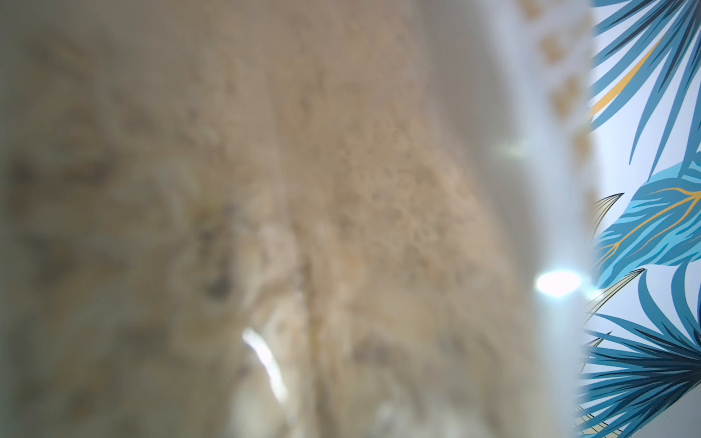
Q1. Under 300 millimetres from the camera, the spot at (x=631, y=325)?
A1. no

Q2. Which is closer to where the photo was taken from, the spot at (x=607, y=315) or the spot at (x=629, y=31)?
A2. the spot at (x=629, y=31)

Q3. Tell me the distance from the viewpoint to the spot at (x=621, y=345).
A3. 559 millimetres

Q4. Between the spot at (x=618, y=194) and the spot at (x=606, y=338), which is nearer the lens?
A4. the spot at (x=618, y=194)

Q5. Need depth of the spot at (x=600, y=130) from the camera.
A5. 442 millimetres

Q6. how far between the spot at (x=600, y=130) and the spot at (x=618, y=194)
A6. 125 millimetres

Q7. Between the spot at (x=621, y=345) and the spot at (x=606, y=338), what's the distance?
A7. 33 millimetres

